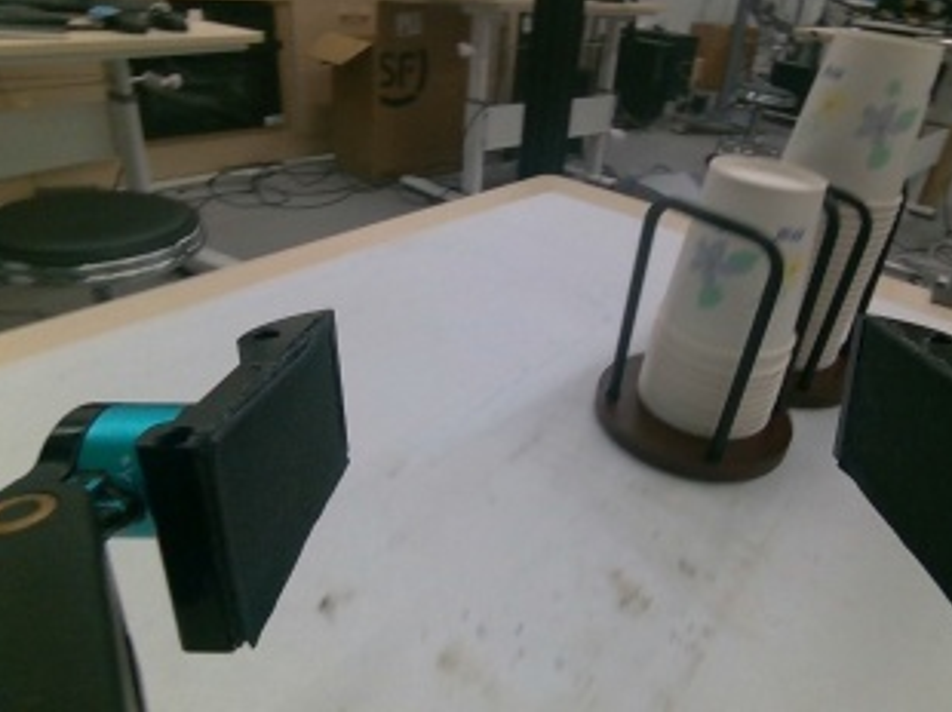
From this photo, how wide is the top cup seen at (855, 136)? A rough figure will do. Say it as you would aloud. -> six centimetres
